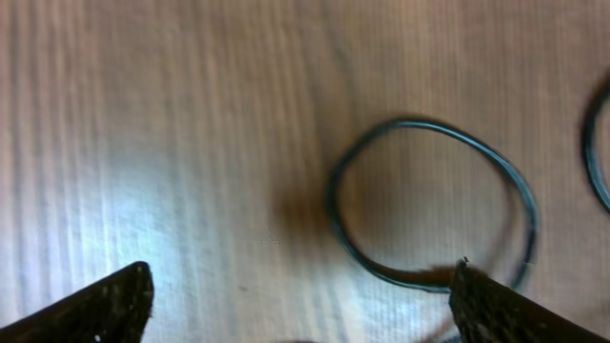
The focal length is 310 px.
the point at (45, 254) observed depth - 15 centimeters
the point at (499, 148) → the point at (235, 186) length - 13 centimeters
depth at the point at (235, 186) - 15 centimeters
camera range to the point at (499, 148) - 15 centimeters
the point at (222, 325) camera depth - 15 centimeters
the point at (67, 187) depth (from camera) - 15 centimeters
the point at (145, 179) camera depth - 15 centimeters
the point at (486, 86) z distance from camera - 15 centimeters
